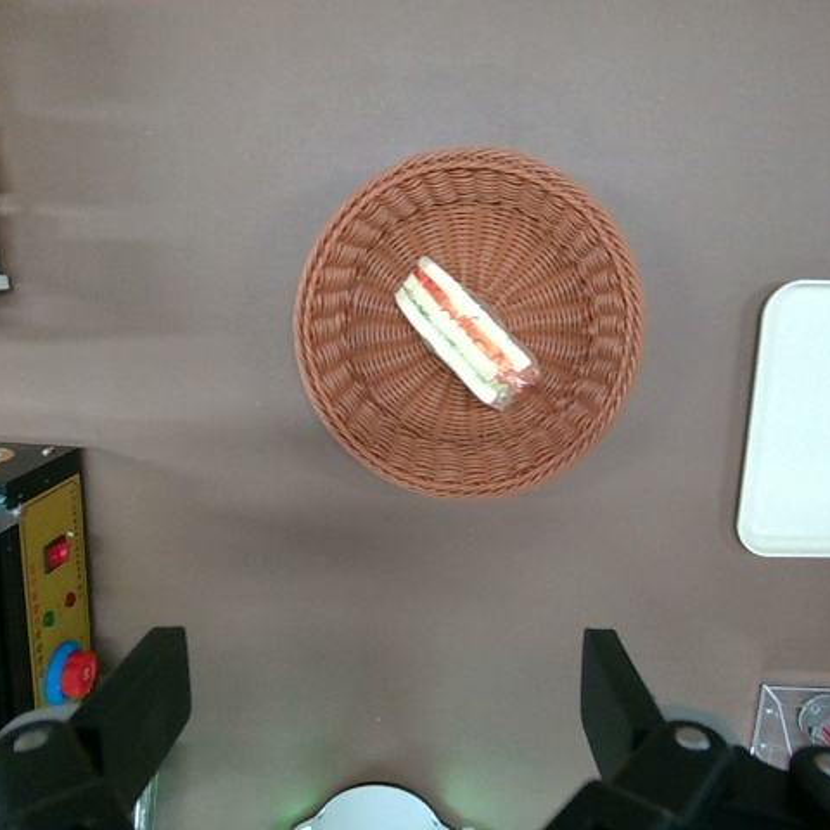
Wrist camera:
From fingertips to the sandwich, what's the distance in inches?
It measures 15.0 inches.
